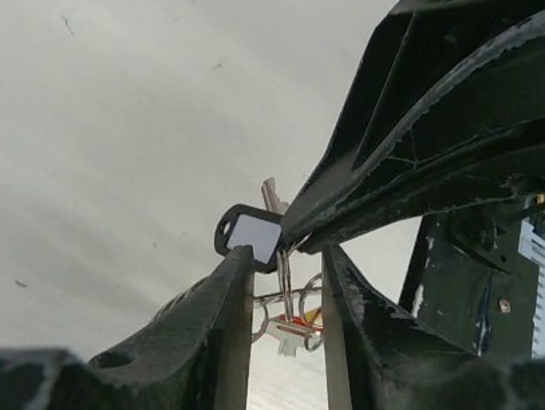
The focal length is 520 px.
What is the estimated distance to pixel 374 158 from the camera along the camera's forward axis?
13.6 cm

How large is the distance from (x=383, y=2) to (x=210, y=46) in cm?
22.3

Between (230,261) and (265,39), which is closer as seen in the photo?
(230,261)

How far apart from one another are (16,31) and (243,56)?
0.163m

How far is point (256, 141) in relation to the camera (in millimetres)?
391

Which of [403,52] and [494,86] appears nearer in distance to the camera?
[494,86]

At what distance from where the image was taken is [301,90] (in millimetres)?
432

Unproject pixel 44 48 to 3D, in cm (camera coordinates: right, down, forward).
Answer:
(-15.2, -10.4, 35.0)

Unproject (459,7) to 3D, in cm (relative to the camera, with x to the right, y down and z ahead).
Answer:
(4.4, -4.6, 11.8)

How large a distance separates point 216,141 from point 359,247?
13.2cm

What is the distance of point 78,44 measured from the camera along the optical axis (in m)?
0.362

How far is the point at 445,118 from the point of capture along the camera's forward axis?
0.117 meters

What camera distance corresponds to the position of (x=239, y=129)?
38.9 cm

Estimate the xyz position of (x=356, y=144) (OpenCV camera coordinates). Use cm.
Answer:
(2.6, -1.9, 15.9)

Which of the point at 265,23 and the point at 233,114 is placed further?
the point at 265,23

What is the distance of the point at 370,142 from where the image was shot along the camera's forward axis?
0.149m

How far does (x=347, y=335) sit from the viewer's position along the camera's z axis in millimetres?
85

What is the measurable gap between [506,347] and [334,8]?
1.105 ft

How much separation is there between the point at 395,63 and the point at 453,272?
30.7 centimetres

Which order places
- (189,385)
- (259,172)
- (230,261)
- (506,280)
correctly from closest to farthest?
1. (189,385)
2. (230,261)
3. (259,172)
4. (506,280)

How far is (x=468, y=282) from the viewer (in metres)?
0.418

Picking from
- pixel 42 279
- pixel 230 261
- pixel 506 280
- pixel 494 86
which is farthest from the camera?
pixel 506 280
